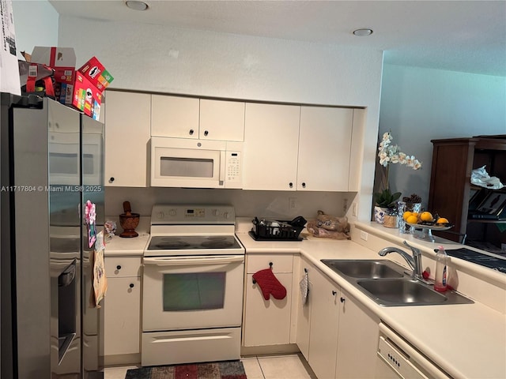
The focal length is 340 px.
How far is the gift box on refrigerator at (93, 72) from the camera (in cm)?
170.1
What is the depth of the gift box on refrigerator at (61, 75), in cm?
149.9
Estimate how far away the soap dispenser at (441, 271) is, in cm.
186.5
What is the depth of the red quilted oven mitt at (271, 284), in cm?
254.5
